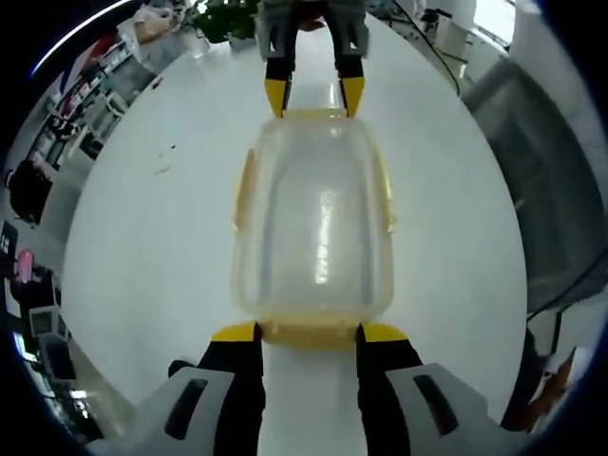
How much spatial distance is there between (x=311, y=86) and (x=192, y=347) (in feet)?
1.480

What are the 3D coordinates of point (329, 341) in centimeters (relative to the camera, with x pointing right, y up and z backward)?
(1.3, -7.0, -11.1)

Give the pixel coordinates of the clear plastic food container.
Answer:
[313,218]

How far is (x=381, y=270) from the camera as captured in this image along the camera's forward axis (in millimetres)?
184

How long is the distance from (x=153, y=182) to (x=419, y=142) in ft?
1.464

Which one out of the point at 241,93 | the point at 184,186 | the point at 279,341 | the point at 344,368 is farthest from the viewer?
the point at 241,93

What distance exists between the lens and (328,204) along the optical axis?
208 millimetres

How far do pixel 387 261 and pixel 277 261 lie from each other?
0.111 meters

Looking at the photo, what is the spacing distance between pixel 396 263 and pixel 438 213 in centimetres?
8.5

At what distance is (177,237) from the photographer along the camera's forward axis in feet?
0.766

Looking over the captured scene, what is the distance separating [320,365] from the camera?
167 millimetres

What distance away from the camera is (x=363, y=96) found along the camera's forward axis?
287 millimetres

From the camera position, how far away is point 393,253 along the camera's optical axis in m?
0.197

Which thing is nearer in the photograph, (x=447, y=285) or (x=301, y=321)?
(x=301, y=321)

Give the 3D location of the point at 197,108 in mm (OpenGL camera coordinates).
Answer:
(-249, 269, -341)

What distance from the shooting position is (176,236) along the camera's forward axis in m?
0.234

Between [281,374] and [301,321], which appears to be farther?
[281,374]

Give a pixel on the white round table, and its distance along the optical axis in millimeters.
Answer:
[142,237], 242 millimeters

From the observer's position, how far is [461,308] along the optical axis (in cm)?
16.5
